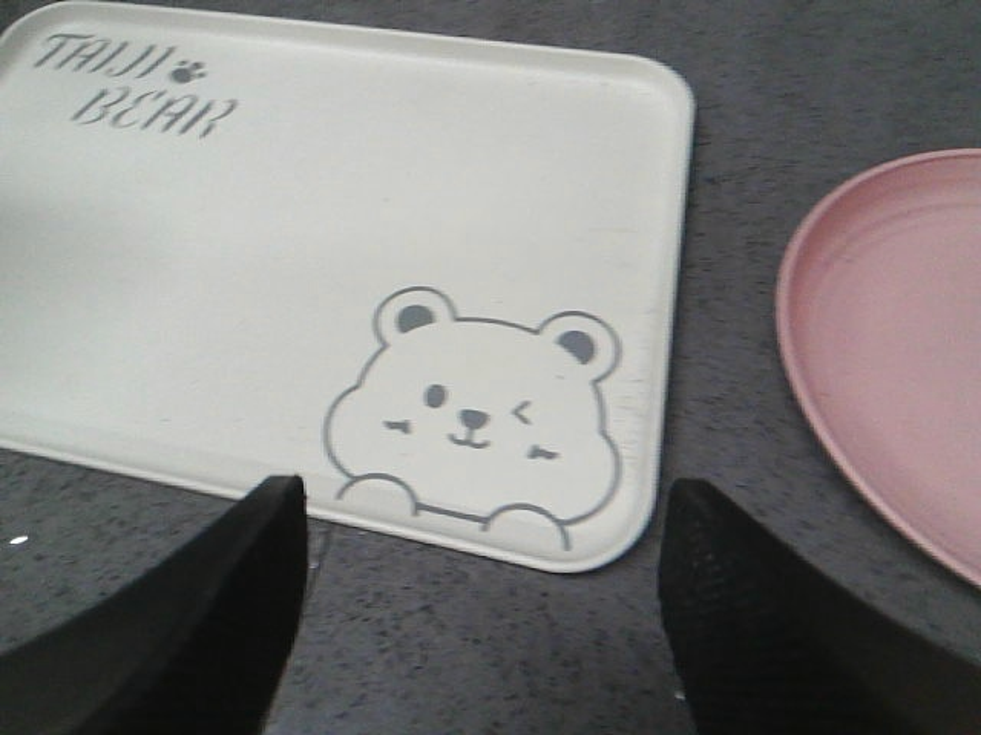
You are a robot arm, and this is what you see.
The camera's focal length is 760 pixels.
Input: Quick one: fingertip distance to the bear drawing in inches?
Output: 7.0 inches
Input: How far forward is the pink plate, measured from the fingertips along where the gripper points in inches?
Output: 8.0 inches
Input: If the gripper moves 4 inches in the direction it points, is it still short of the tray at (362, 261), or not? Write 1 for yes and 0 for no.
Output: 1
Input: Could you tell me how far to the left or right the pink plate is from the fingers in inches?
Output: 6.5 inches right
